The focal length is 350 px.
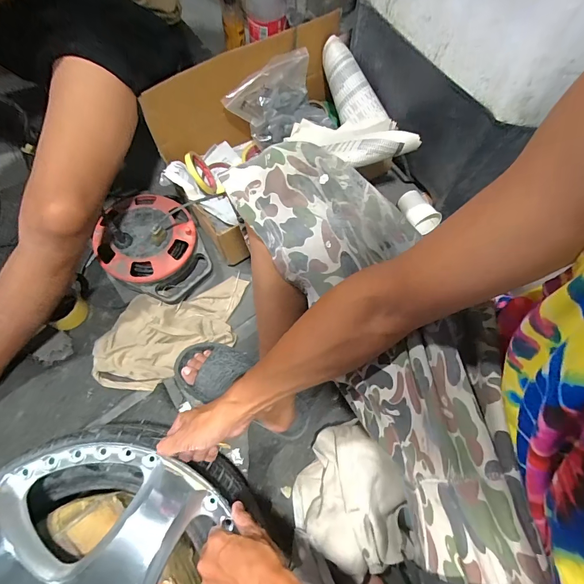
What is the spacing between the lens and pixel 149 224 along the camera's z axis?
72.5 cm

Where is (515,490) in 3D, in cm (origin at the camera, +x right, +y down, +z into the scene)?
(18.7, 16.6, 29.2)

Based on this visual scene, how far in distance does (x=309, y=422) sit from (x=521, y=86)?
0.634 metres

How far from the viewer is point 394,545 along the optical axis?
1.846ft

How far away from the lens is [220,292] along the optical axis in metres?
0.766

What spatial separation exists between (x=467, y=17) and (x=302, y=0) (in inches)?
14.39

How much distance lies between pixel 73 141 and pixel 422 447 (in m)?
0.619

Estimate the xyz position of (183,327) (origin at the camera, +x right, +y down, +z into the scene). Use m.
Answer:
(-0.222, 0.072, 0.716)

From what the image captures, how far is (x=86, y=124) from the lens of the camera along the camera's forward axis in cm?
53.9

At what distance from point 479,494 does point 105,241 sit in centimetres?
73.2

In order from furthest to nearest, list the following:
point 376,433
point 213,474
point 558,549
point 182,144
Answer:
point 182,144 > point 213,474 > point 376,433 > point 558,549

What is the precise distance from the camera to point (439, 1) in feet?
1.688

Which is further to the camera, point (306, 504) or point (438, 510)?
point (306, 504)

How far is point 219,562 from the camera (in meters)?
0.370

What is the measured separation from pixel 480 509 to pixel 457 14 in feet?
2.078

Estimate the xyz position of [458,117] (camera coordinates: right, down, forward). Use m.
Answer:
(0.291, -0.304, 0.610)

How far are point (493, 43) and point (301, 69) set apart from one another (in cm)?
38.8

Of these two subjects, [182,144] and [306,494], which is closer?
[306,494]

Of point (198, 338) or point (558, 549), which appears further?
point (198, 338)

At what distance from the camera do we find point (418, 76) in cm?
62.5

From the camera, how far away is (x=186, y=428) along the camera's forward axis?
1.468ft

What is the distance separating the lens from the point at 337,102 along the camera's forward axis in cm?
78.6

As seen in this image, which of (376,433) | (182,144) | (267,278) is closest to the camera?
(376,433)
